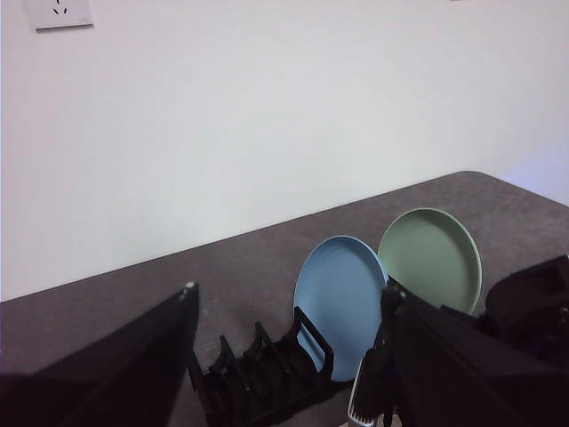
Find a pale green plate and give the pixel. Return JSON. -> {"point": [431, 258]}
Is the spot at (493,111) nearer the camera than the light blue plate is? Return JSON. -> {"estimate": false}
Point to the plate rack, then give the depth in inches. Return JSON. -> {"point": [259, 383], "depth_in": 22.2}
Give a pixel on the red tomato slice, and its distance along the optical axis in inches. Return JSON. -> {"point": null, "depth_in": null}
Find the worktop and give the pixel. Return JSON. -> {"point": [241, 268]}
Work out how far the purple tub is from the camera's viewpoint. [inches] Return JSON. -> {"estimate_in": null}
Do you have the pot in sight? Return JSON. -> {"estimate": false}
